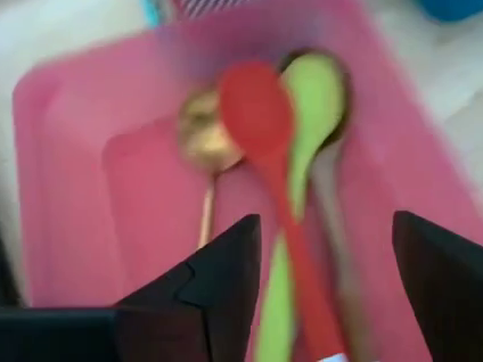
In this photo, the way the gold spoon at (202,140) must go, left or right, to reach the green spoon at (316,101) is right.
The correct sideways move for the gripper to line up with the red spoon at (265,136) is to the left.
